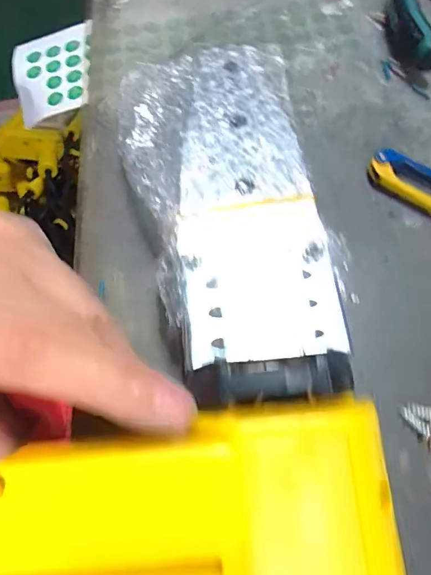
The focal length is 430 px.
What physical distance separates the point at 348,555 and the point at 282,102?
0.577 ft

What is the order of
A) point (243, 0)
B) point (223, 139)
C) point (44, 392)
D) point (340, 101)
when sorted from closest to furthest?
point (44, 392)
point (223, 139)
point (340, 101)
point (243, 0)

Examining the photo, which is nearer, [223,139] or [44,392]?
[44,392]

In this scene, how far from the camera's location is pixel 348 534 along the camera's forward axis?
0.117m

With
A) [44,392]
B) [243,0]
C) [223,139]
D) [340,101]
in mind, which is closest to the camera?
[44,392]

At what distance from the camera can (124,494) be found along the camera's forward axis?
0.121 meters

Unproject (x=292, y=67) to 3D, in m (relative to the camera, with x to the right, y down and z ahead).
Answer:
(0.046, -0.134, 0.246)

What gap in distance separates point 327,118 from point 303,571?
0.204m

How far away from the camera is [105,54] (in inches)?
9.61

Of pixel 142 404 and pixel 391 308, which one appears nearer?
pixel 142 404

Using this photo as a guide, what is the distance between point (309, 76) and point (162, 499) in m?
0.229

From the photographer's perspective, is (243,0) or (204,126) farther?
(243,0)

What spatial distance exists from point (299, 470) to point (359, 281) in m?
0.109

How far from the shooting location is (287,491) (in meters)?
0.118

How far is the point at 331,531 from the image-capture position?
0.117 meters

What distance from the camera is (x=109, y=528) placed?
0.120 m

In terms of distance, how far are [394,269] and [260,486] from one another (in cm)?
12.7

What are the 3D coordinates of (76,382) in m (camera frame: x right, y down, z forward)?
(-0.036, 0.024, 0.112)

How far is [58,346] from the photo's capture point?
112mm

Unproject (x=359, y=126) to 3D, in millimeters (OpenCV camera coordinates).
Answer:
(80, -90, 230)

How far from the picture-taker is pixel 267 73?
204mm

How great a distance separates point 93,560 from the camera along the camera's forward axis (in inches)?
4.68

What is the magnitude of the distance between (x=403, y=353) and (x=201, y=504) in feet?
0.374
